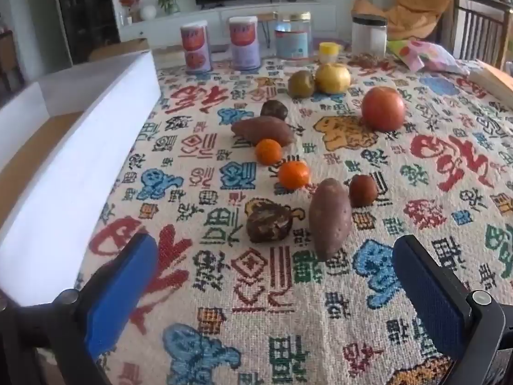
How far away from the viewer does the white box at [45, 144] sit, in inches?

Roughly 16.2 inches from the viewpoint.

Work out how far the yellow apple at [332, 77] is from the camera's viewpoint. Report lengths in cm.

It's 46.6 centimeters away.

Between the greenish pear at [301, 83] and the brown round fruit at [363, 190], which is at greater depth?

The greenish pear is more distant.

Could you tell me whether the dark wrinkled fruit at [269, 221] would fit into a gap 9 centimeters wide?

Yes.

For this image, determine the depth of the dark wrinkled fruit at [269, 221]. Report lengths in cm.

The dark wrinkled fruit at [269, 221] sits about 23.5 centimeters away.

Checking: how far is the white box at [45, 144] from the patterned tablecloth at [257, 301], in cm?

They're about 48.4 centimeters apart.

